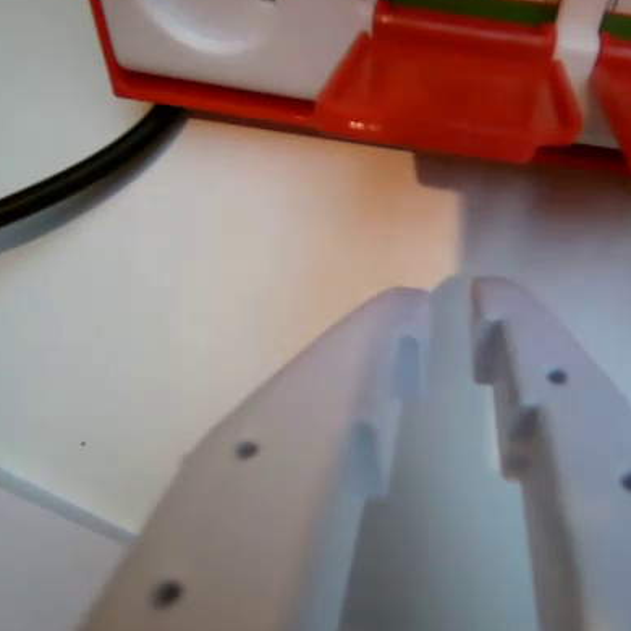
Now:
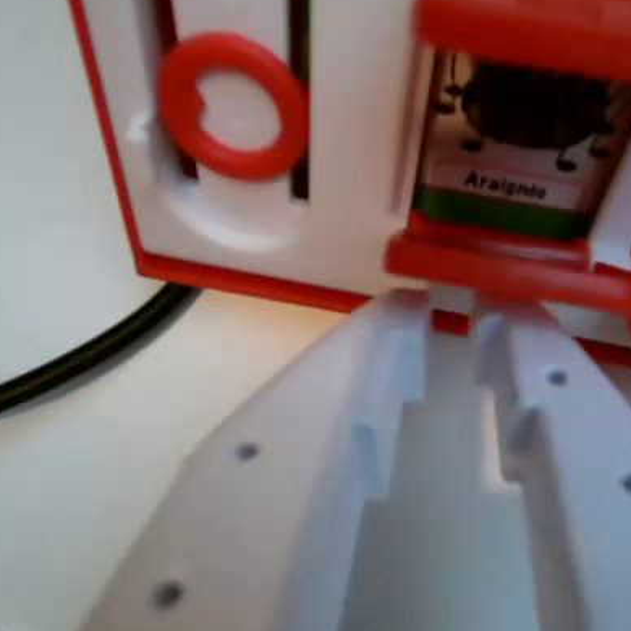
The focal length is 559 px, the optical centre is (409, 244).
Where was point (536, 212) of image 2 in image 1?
[505, 5]
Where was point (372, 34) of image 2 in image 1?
out of view
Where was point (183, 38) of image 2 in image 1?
out of view
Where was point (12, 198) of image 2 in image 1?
out of view
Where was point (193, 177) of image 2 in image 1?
out of view
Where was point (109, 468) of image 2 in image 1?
[99, 297]
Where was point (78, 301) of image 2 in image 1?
[62, 139]
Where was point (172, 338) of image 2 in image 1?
[155, 173]
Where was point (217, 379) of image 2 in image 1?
[201, 211]
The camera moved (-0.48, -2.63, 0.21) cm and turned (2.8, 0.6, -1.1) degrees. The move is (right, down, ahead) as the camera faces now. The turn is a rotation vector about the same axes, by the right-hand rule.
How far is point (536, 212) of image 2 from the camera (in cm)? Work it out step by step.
In image 1: (505, 5)
Lens distortion: small
Corrected for the turn = (505, 5) rotated by (-2.8, -0.6, 1.1) degrees = (501, 39)
Shift in y = 39 - 212 = -173 px
Pixels from centre = 39 - 244 = -205 px
Depth = (focal length · move down - pixels from centre · move ahead) / shift = (559 · (-2.63) - (-205) · 0.21) / (-173) = (-1470.17 - (-43.05)) / (-173) = -1427.12 / (-173) = 8.2 cm
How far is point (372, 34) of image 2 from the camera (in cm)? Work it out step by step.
In image 1: out of view, so can't triangulate
Estimated depth ≈ 6.2 cm
